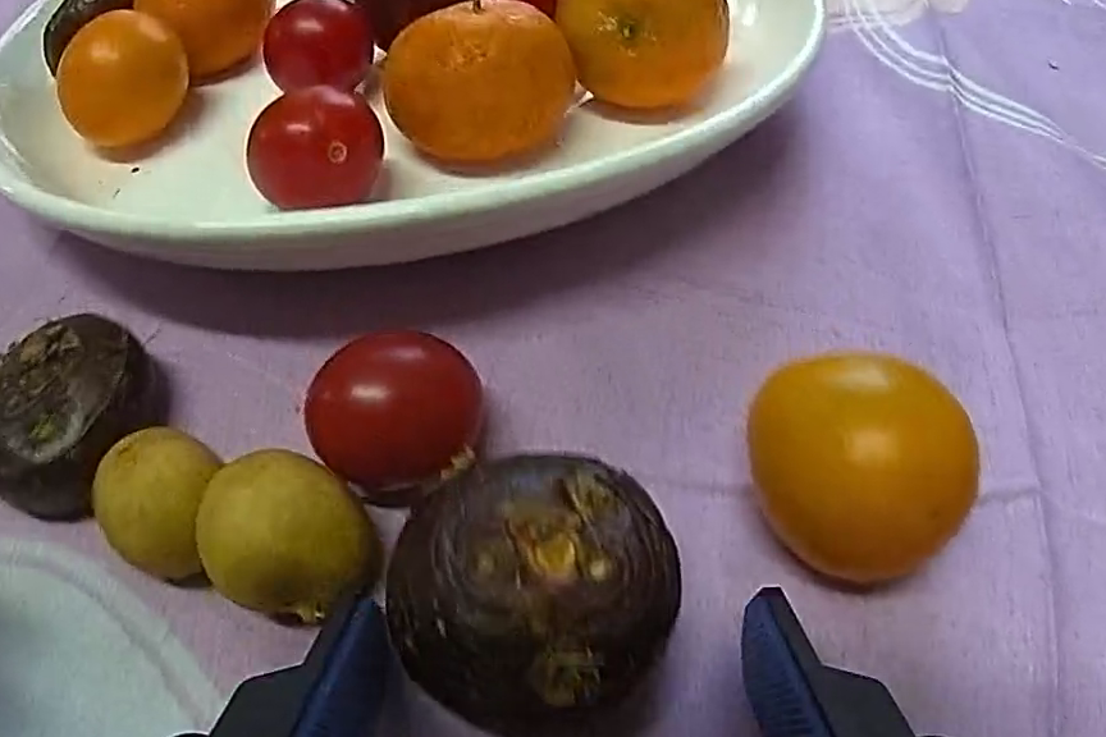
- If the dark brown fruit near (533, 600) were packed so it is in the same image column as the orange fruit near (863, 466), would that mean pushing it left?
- no
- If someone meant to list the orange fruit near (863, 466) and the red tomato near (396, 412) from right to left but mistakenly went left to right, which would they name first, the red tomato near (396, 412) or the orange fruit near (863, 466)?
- the red tomato
